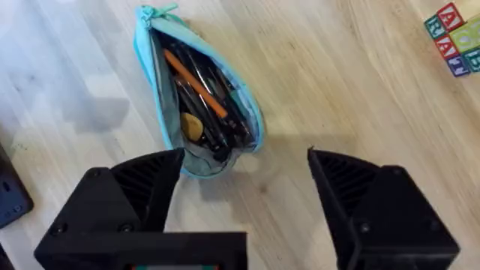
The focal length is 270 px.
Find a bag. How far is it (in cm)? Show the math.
Location: (202, 167)
Endpoints: (155, 98), (235, 73)
Apparent size = sqrt((235 - 155)**2 + (98 - 73)**2) = 84 px
Actual size ~ 9.1 cm
Depth = focal length * actual size / apparent size = 270 * 9.1 / 84 = 29.2 cm
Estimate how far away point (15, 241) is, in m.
0.393
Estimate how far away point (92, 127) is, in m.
0.394
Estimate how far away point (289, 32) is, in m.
0.387
